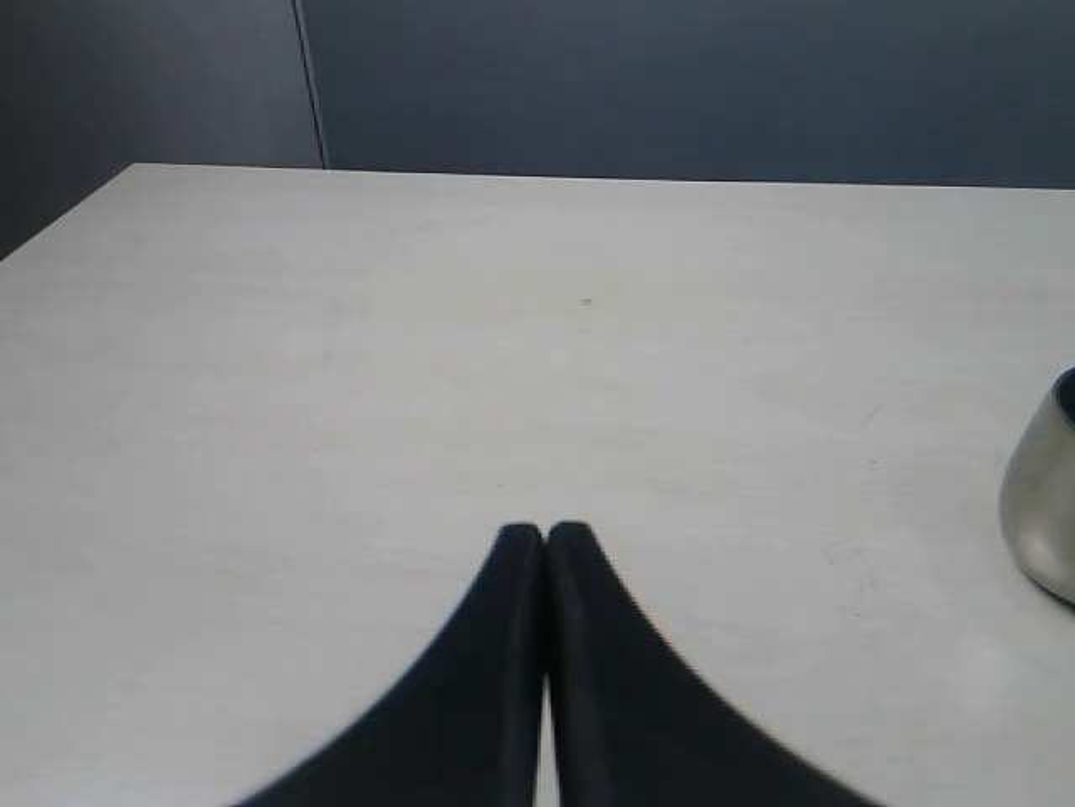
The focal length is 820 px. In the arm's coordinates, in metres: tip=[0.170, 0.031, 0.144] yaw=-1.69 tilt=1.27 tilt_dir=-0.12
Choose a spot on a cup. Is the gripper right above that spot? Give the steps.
Cup: pixel (1045, 505)
Going straight down, the gripper lands: below the picture
Offset right in the picture: about 0.202 m
Offset up in the picture: about 0.153 m
Picture right, in the arm's axes = (cos(yaw), sin(yaw)) = (cos(-1.69), sin(-1.69)) = (-0.119, -0.993)
Picture up, in the arm's axes = (-sin(yaw), cos(yaw)) = (0.993, -0.119)
Move = offset right * picture right + offset up * picture up = 0.202 * (-0.119, -0.993) + 0.153 * (0.993, -0.119) = (0.128, -0.219) m
Goal = tip + move = (0.170, 0.031) + (0.128, -0.219) = (0.298, -0.188) m
Distance to move = sqrt(0.128^2 + (-0.219)^2) = 0.254 m
Lined up (within 0.02 m)? 0.254 >= 0.02, so no
